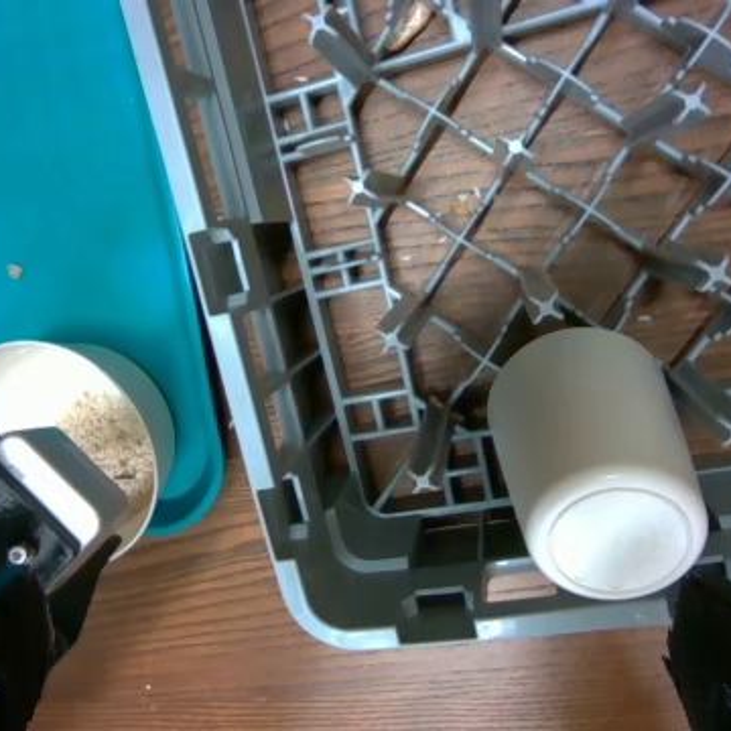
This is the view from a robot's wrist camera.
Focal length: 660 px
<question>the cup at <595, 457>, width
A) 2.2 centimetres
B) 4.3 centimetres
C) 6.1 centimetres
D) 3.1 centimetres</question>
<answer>C</answer>
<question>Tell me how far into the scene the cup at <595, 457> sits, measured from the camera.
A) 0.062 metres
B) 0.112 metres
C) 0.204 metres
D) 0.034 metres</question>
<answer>C</answer>
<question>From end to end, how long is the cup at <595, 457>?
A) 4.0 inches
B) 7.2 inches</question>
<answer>A</answer>
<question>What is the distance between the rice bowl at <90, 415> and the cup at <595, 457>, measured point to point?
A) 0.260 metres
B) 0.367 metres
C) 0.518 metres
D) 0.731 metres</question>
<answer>A</answer>
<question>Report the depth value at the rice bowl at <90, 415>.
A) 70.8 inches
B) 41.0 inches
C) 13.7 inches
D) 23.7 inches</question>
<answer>C</answer>
